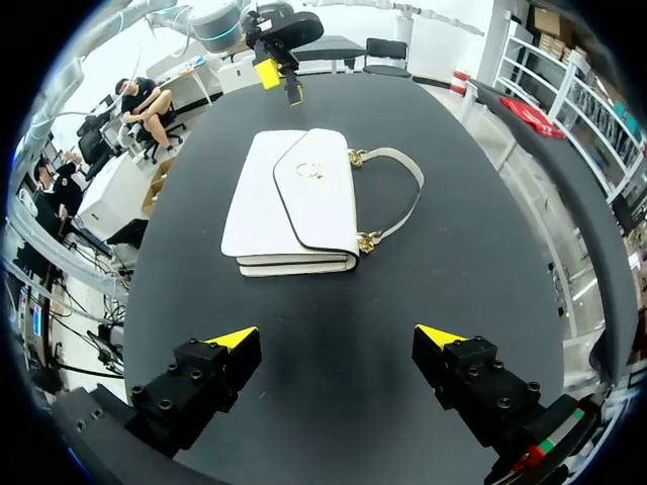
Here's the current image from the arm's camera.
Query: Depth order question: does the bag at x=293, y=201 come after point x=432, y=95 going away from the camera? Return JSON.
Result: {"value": false}
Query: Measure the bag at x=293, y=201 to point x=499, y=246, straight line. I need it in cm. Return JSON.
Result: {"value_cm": 29.4}
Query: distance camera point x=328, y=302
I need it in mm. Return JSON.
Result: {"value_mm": 221}
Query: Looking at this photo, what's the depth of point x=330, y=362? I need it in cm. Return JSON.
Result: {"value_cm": 19.3}
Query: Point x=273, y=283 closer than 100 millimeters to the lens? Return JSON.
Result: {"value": false}
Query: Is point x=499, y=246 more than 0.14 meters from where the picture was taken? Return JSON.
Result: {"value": true}
